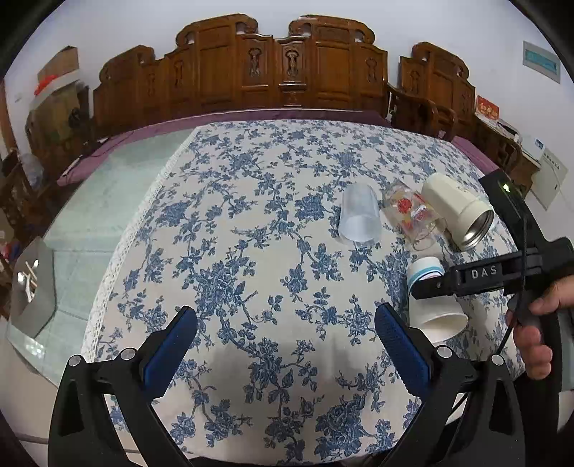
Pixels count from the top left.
Q: Based on this photo, what's the distance between the carved wooden bench located at (280, 68) and the point at (223, 100)?
A) 69.7 cm
B) 22.4 cm
C) 39.5 cm
A: C) 39.5 cm
Q: From where the camera sits, does the carved wooden bench located at (280, 68) lie nearer than the table located at (222, 230)?
A) No
B) Yes
A: A) No
Q: What's the z-distance of the point at (413, 324) from the camera?
A) 4.7 cm
B) 9.5 cm
C) 19.2 cm
D) 38.5 cm
A: C) 19.2 cm
Q: Quick one: depth of the point at (221, 161)?
A) 45.3 cm
B) 15.0 cm
C) 26.1 cm
A: A) 45.3 cm
Q: Which is closer to where the photo was taken from, the point at (223, 100) or the point at (346, 263)?
A) the point at (346, 263)
B) the point at (223, 100)
A: A) the point at (346, 263)
Q: Give the depth of the point at (263, 66) relative to the camera.
A) 212.0 cm
B) 46.0 cm
C) 98.8 cm
A: C) 98.8 cm
Q: The point at (305, 424) — depth?
A) 7.2 cm
B) 15.7 cm
A: B) 15.7 cm
